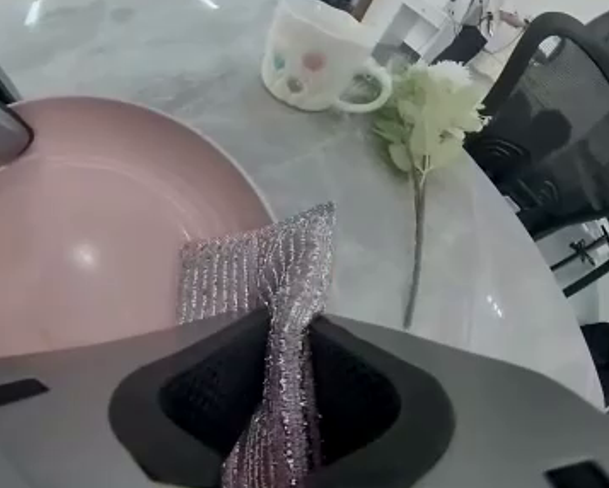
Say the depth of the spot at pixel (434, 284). 214 mm.
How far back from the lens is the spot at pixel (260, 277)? 130 mm.
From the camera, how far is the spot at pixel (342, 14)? 206 mm.
